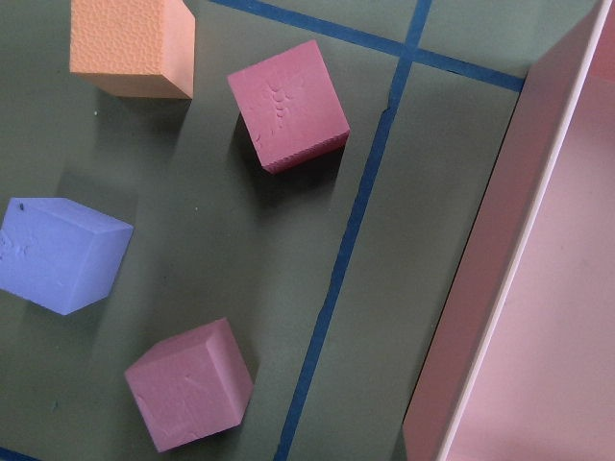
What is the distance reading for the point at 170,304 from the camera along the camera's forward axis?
0.347 m

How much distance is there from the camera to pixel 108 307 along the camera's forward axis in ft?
1.145

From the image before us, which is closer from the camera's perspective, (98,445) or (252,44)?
(252,44)

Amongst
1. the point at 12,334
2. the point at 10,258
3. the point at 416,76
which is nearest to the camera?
the point at 10,258

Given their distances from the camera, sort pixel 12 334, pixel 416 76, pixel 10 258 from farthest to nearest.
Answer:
pixel 12 334 → pixel 416 76 → pixel 10 258

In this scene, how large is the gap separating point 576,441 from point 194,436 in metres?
0.286

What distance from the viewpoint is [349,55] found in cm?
33.0

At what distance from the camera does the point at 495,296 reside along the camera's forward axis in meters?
0.243

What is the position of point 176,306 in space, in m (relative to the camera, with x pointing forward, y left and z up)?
(0.347, 0.103, -0.061)

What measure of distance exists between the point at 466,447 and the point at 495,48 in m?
0.302

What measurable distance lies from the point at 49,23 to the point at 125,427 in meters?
0.321

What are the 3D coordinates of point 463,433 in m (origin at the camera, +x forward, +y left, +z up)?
(0.343, -0.120, -0.158)

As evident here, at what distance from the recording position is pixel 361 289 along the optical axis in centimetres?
34.0

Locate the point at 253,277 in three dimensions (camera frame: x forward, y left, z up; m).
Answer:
(0.343, 0.043, -0.037)

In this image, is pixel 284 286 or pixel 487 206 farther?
pixel 284 286

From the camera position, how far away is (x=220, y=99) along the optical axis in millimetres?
335

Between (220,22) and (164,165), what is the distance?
0.378 ft

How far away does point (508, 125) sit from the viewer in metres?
0.328

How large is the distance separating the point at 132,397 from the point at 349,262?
20.3cm

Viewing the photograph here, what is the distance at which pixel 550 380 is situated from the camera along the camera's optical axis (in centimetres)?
33.7

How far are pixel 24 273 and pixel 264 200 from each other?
167mm

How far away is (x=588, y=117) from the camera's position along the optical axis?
12.77 inches

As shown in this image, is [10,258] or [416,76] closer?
[10,258]
